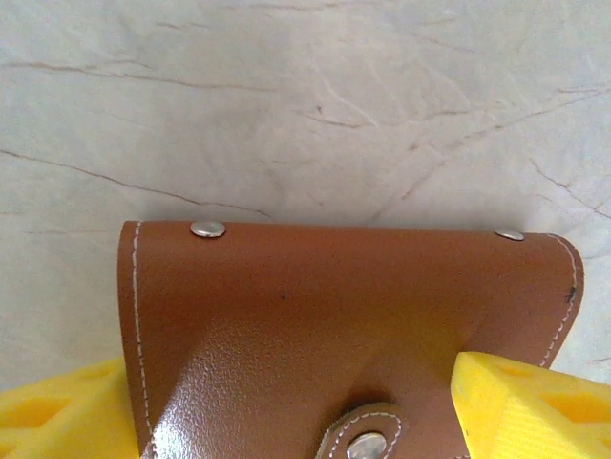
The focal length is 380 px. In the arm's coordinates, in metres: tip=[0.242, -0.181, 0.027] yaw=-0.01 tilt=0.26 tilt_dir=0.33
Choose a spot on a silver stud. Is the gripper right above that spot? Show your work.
Silver stud: at (368, 443)
Where the gripper would land: (303, 372)
Offset right in the image ≈ 0.013 m
Offset up in the image ≈ -0.015 m
Image right, in the arm's axes = (cos(yaw), sin(yaw)) = (cos(-0.01), sin(-0.01)) = (1.000, -0.010)
Image up, in the arm's axes = (-sin(yaw), cos(yaw)) = (0.010, 1.000)
Move = offset right · image right + offset up · image up = 0.013 · (1.000, -0.010) + (-0.015) · (0.010, 1.000) = (0.013, -0.015) m
Goal = tip + move = (0.242, -0.181) + (0.013, -0.015) = (0.255, -0.196) m
Distance to move = √(0.013² + (-0.015)²) = 0.01985 m
Lined up (within 0.02 m)? 0.01985 < 0.02, so yes
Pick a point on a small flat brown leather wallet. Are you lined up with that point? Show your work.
Small flat brown leather wallet: at (315, 316)
Where the gripper would land: (303, 372)
Offset right in the image ≈ 0.000 m
Offset up in the image ≈ 0.022 m
Image right, in the arm's axes = (cos(yaw), sin(yaw)) = (cos(-0.01), sin(-0.01)) = (1.000, -0.010)
Image up, in the arm's axes = (-sin(yaw), cos(yaw)) = (0.010, 1.000)
Move = offset right · image right + offset up · image up = 0.000 · (1.000, -0.010) + 0.022 · (0.010, 1.000) = (0.000, 0.022) m
Goal = tip + move = (0.242, -0.181) + (0.000, 0.022) = (0.242, -0.159) m
Distance to move = √(0.000² + 0.022²) = 0.022 m
Lined up (within 0.02 m)? 0.022 ≥ 0.02, so no
